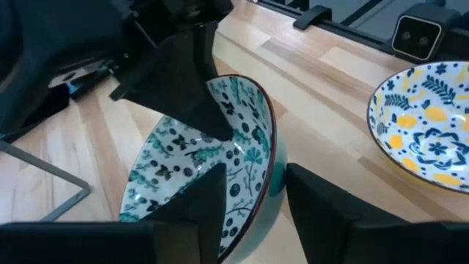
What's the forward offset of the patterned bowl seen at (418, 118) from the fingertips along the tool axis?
~12.0 centimeters
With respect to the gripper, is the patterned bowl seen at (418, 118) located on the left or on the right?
Right
